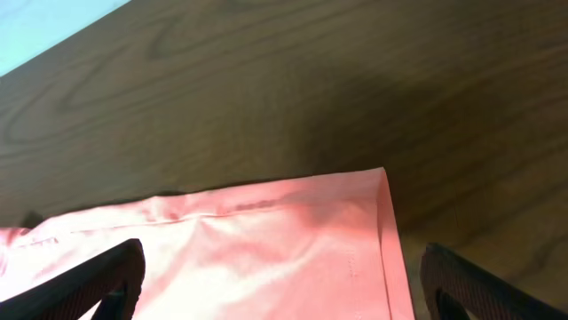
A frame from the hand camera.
fingertips to the pink fabric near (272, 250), forward component along the gripper's axis only?

Something like 75 mm.

In the left-right direction, how far is the pink fabric from the fingers?

Probably 6 mm to the left.

